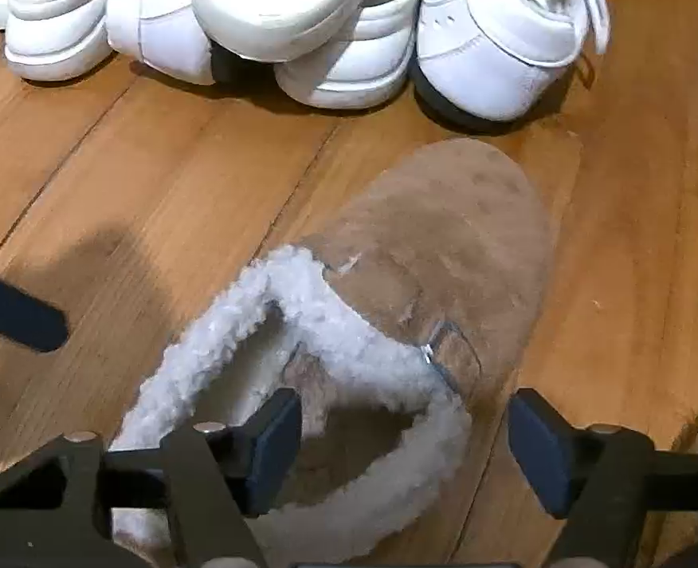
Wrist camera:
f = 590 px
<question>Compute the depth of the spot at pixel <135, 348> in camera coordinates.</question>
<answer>Around 26.2 centimetres.</answer>
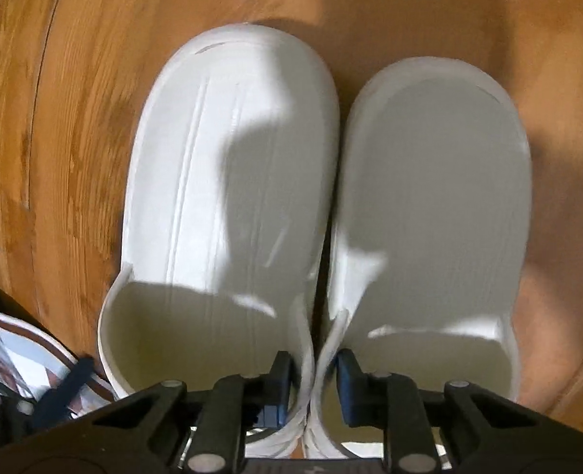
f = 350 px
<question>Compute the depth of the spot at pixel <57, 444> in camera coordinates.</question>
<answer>Around 4.9 centimetres.</answer>
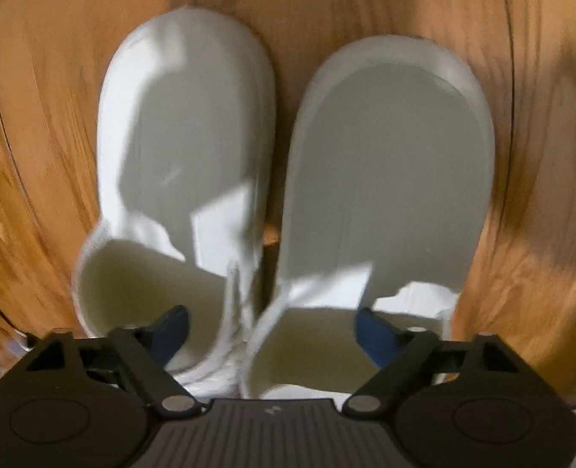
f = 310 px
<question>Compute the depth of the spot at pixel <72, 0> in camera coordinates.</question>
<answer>Around 12.8 centimetres.</answer>
